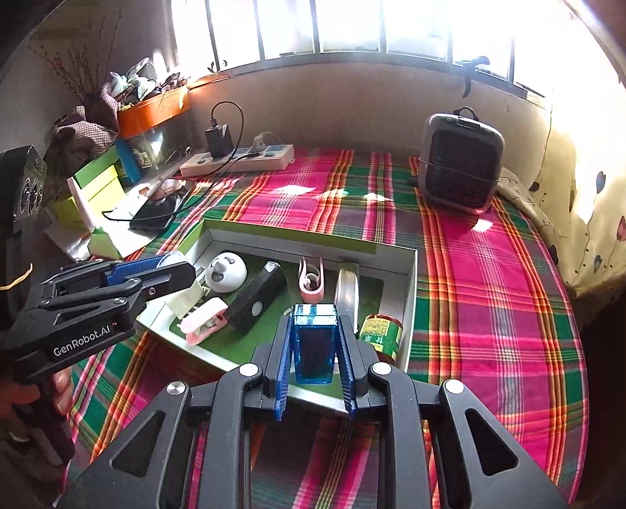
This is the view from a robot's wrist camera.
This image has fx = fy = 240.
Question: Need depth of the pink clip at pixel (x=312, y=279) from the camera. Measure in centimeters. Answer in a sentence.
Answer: The pink clip at pixel (x=312, y=279) appears at a camera distance of 22.3 centimeters.

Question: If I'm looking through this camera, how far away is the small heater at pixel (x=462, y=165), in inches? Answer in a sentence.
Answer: The small heater at pixel (x=462, y=165) lies at roughly 9.8 inches from the camera.

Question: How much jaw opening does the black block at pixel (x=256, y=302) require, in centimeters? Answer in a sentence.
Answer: The real width of the black block at pixel (x=256, y=302) is roughly 2.8 centimeters.

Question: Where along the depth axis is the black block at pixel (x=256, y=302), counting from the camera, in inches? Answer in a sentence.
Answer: The range from the camera to the black block at pixel (x=256, y=302) is 7.8 inches.

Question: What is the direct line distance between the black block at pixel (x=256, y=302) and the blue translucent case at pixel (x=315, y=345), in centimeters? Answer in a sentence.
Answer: The distance separating the black block at pixel (x=256, y=302) and the blue translucent case at pixel (x=315, y=345) is roughly 9.9 centimeters.

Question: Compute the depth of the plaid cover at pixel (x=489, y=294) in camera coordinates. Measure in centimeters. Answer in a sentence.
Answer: From the viewpoint of this photo, the plaid cover at pixel (x=489, y=294) is 20.2 centimeters away.

